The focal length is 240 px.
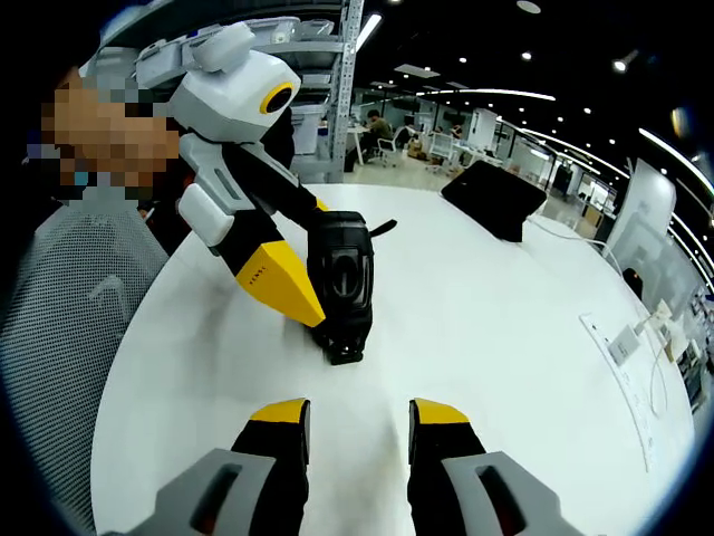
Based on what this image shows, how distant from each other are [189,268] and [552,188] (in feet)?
18.42

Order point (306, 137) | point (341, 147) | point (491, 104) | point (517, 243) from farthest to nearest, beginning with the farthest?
point (491, 104) > point (306, 137) > point (341, 147) > point (517, 243)

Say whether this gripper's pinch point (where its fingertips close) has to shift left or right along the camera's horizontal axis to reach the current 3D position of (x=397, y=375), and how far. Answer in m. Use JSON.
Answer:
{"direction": "right", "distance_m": 0.025}

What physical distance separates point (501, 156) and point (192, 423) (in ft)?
19.91

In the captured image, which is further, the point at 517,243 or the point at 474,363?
the point at 517,243

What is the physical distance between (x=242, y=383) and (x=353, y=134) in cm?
423.6

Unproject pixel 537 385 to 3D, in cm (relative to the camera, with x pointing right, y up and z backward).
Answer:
(16.9, -9.6, -16.3)

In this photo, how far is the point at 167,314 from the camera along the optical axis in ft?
0.60

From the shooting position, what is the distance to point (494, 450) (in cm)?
12.1

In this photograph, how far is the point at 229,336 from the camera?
0.18 m

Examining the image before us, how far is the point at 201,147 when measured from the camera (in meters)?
0.09

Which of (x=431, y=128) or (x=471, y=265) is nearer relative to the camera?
(x=471, y=265)

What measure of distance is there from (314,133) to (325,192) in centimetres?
72.2

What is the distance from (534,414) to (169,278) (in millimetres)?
414

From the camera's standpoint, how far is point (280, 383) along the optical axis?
15.5cm

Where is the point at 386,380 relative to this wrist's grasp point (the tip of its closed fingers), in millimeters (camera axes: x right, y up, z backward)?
(16, -10, -41)

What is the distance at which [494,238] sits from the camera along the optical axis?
393mm

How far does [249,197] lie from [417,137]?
553.1 centimetres

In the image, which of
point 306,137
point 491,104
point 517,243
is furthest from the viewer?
point 491,104

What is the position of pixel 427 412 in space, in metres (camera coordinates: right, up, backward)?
(0.030, -0.057, -0.091)

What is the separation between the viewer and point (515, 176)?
1.262ft

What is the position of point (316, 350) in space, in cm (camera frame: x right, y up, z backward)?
(-3.5, -5.2, -18.2)

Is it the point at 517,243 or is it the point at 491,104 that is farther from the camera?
the point at 491,104

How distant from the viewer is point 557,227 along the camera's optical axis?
59.8 cm

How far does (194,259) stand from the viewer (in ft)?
0.84

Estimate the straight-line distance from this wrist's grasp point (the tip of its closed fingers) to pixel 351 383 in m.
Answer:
0.04

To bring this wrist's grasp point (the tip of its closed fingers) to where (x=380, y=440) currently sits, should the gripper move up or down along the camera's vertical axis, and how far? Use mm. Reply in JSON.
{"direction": "down", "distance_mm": 41}
